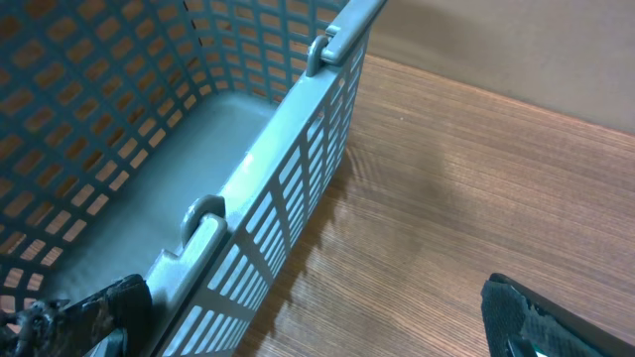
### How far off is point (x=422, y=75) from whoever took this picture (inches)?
20.8 inches.

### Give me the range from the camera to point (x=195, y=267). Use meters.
0.107 meters.

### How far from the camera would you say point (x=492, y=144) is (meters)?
0.455 meters.

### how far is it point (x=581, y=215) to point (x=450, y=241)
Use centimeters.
16.9 centimeters.

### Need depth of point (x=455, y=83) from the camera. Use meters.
0.515 meters.

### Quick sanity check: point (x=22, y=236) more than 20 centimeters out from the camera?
Yes.

